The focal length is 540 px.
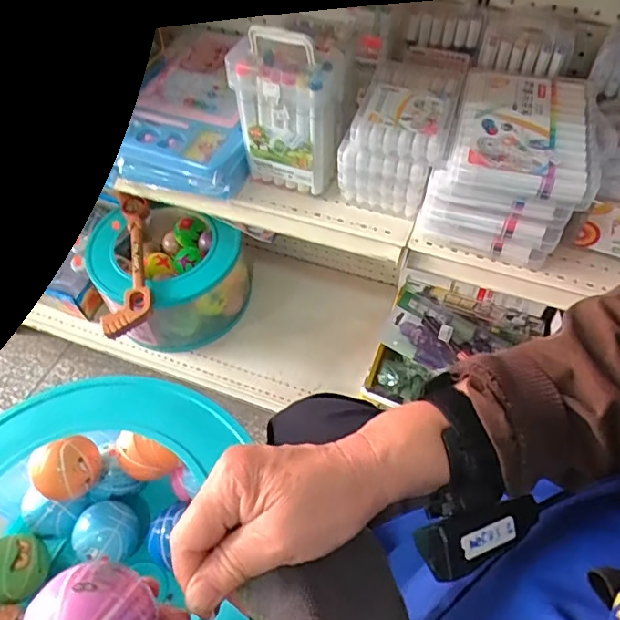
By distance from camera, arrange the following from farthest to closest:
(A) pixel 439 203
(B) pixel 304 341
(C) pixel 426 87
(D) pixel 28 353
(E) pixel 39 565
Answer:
(D) pixel 28 353 > (B) pixel 304 341 > (C) pixel 426 87 > (A) pixel 439 203 > (E) pixel 39 565

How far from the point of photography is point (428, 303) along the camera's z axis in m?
1.056

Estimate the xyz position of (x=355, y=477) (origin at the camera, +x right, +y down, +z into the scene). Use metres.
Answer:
(0.023, 0.085, 0.273)

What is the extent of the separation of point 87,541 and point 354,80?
63.0 cm

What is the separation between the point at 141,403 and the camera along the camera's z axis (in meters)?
0.461

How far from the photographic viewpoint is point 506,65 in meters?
0.738

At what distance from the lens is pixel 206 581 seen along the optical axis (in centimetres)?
25.9

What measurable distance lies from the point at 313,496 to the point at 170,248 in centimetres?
108.6

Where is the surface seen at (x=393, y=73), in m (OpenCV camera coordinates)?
(0.109, -0.311, 0.703)

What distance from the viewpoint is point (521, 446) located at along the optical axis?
0.917 feet

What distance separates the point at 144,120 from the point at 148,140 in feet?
0.177

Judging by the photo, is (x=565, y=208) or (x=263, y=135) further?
(x=263, y=135)

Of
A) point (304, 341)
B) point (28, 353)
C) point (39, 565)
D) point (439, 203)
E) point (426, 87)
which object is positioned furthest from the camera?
point (28, 353)

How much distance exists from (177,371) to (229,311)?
163mm

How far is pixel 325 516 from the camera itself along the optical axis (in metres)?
0.262

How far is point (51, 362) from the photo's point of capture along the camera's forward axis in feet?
4.293

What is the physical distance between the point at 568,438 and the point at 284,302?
3.110ft

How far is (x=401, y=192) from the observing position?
0.640 metres

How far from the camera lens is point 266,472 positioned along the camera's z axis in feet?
0.877

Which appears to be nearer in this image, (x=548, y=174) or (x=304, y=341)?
(x=548, y=174)

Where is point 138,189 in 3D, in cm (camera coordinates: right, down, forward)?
(-24.1, -16.9, 75.0)

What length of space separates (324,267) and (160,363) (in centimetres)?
43.2

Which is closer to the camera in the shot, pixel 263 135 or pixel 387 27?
pixel 263 135
